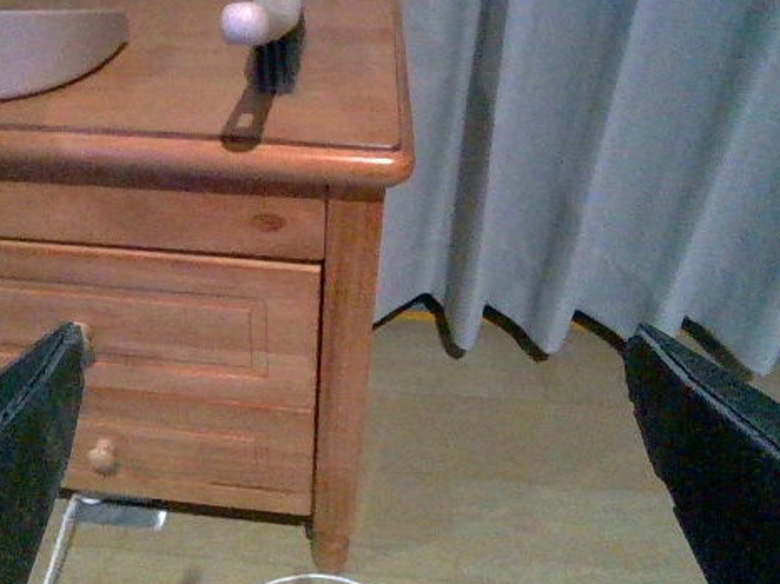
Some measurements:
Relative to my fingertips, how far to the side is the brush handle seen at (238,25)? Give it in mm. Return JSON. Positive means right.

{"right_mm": -43}

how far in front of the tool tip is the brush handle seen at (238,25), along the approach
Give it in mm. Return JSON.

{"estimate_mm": 310}

